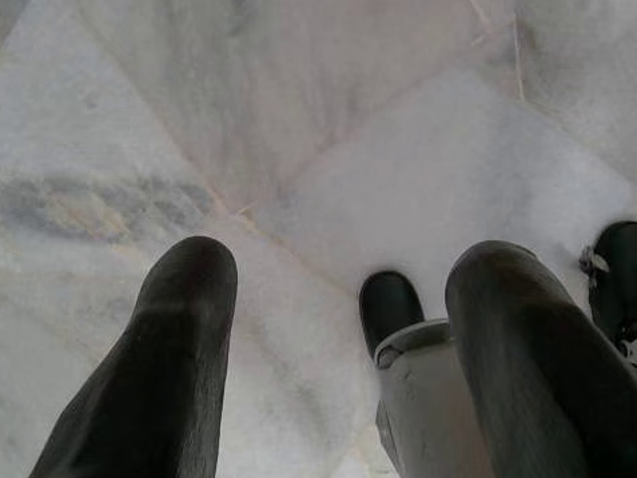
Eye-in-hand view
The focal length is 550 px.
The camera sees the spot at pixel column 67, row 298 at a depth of 66 cm.
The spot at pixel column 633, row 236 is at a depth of 62 cm.
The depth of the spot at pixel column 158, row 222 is 65 cm.
